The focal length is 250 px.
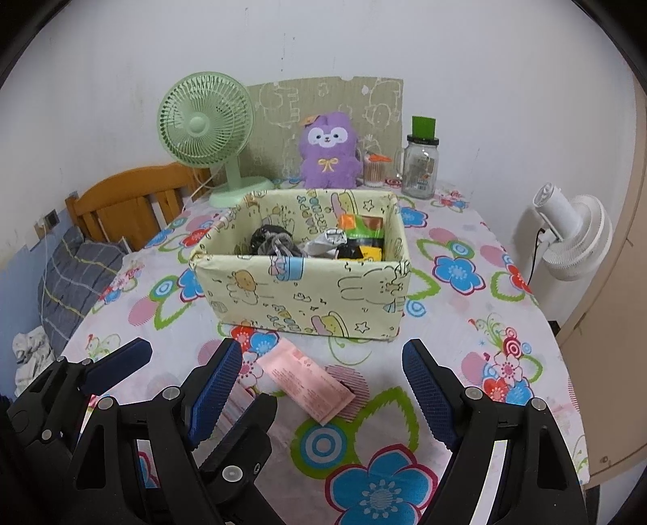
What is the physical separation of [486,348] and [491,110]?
63.6cm

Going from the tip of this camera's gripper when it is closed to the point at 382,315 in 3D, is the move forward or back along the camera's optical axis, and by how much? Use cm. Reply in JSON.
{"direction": "forward", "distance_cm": 8.4}

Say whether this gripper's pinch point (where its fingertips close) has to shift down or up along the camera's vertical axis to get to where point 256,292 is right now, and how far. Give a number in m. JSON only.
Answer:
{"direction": "up", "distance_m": 0.022}

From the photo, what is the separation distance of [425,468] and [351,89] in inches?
27.87

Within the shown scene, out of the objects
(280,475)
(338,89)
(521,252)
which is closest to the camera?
(280,475)

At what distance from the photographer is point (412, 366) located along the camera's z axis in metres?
0.103

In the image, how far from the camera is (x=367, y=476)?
0.142 metres

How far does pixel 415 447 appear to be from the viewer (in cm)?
15.6

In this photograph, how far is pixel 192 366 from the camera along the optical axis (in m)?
0.226

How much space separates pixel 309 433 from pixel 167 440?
154 millimetres

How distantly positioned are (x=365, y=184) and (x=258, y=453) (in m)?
0.596

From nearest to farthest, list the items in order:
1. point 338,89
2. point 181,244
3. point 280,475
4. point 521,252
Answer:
1. point 280,475
2. point 181,244
3. point 338,89
4. point 521,252

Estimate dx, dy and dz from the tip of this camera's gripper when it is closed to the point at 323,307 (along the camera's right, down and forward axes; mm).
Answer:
(0, -10, 85)

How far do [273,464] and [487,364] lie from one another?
8.66 inches

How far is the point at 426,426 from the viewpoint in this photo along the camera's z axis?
0.551 feet

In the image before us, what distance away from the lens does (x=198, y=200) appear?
0.603 m

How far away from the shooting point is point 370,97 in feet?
1.624

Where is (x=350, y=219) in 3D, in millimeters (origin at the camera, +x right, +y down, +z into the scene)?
(34, -67, 288)

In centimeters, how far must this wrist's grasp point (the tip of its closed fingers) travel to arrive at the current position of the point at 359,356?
11.5

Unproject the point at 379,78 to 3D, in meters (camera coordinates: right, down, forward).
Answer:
(0.144, -0.488, 0.458)

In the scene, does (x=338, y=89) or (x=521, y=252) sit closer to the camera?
(x=338, y=89)

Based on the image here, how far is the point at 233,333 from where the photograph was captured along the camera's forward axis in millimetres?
258

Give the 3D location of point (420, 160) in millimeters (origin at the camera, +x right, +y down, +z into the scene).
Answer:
(210, -247, 459)

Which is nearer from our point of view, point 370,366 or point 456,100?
point 370,366

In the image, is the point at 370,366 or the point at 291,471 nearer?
the point at 291,471

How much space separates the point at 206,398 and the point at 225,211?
1.696 feet

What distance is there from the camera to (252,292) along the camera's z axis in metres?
0.213
